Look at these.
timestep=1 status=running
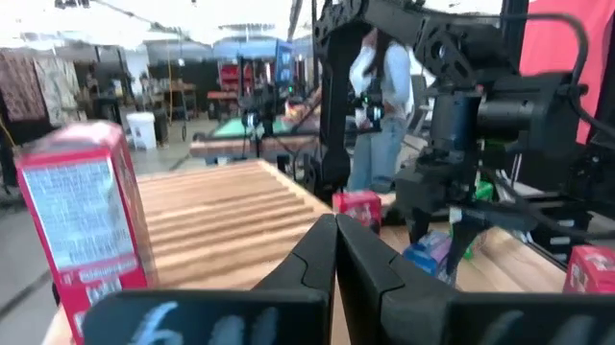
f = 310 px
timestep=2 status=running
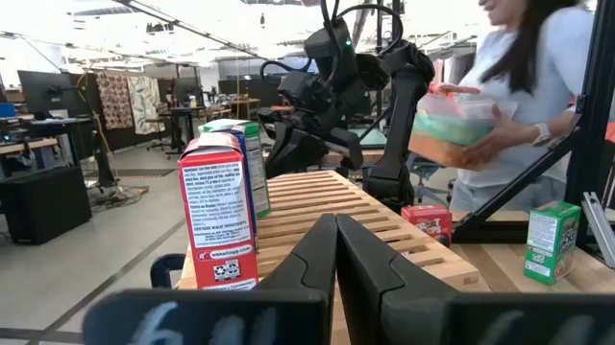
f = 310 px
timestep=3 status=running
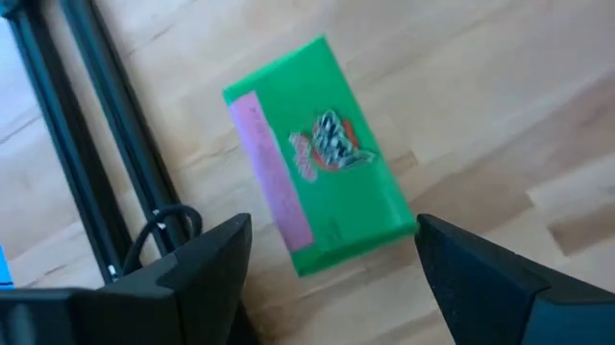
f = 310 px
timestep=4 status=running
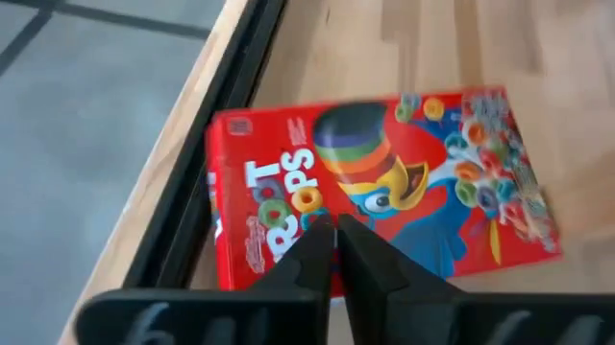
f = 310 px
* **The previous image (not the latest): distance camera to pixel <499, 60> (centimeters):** 19.6
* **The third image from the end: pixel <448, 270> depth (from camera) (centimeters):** 26.8
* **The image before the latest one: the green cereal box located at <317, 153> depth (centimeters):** 10.9
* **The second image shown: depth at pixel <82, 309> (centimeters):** 183.4
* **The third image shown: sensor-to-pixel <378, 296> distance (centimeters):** 20.4
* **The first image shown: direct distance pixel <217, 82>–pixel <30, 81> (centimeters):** 252.1
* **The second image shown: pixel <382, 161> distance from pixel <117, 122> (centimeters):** 529.3
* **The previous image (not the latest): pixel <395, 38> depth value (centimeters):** 21.1
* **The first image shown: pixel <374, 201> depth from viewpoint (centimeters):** 51.9
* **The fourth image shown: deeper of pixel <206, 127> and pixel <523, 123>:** pixel <523, 123>
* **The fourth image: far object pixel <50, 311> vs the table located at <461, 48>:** pixel <50, 311>
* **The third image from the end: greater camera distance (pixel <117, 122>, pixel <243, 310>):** pixel <117, 122>
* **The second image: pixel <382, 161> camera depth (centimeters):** 64.4
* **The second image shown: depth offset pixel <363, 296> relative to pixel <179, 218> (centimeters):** -309.7
